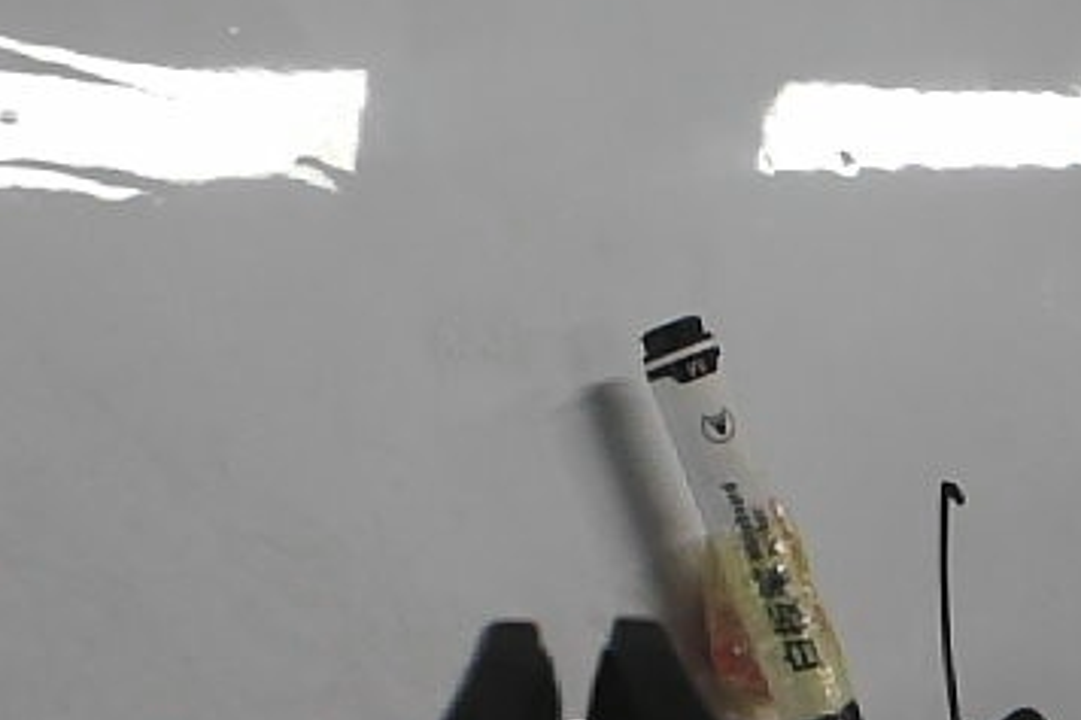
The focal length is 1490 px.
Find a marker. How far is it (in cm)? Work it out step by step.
Location: (772, 639)
Edges: (710, 638), (818, 598)
Apparent span = √((818 - 710)² + (638 - 598)²) = 115 px
Physical span ≈ 2.3 cm
Distance = focal length × physical span / apparent span = 1490 × 2.3 / 115 = 29.8 cm
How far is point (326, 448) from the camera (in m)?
0.28
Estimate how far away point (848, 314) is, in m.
0.36
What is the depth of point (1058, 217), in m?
0.42
